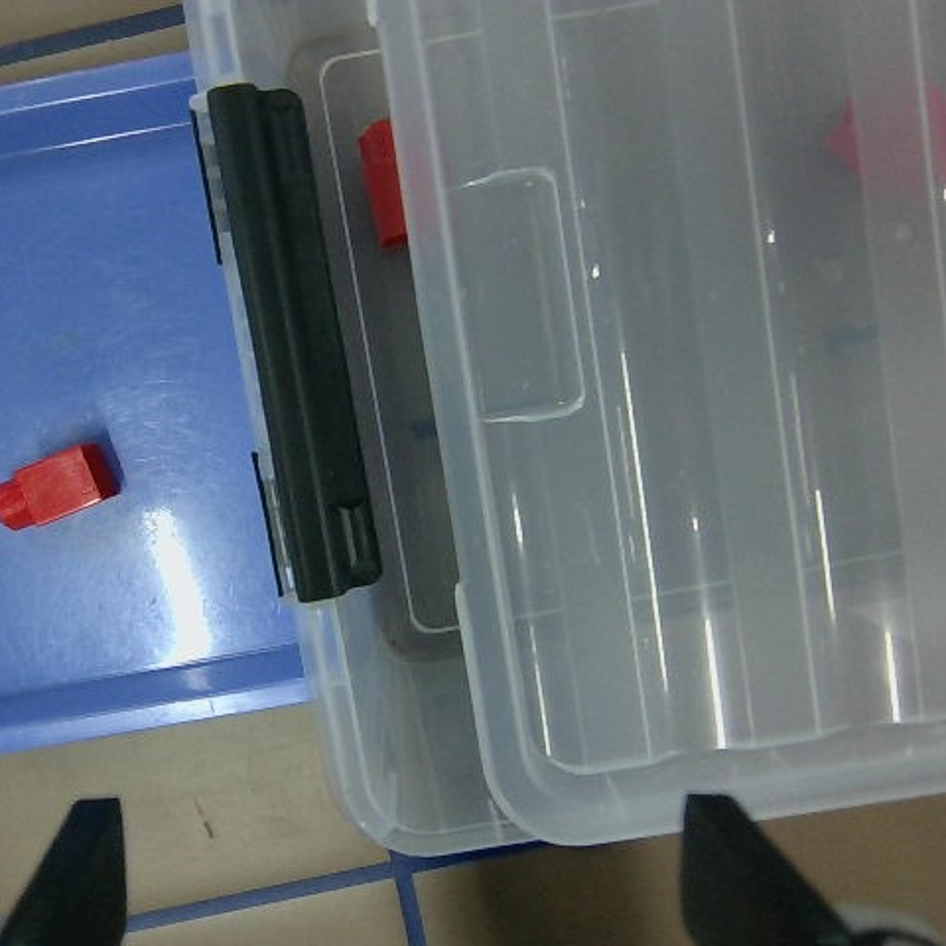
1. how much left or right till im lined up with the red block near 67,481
Left by 0.152 meters.
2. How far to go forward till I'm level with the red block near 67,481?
0.313 meters.
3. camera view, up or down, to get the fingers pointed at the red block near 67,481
Up.
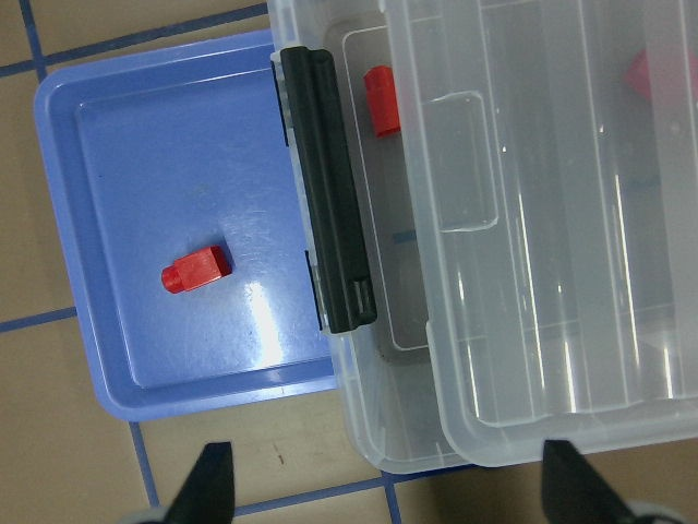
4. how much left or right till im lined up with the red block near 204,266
Left by 0.150 meters.
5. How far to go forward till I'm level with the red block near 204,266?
0.314 meters.
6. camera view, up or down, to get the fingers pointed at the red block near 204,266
Up.
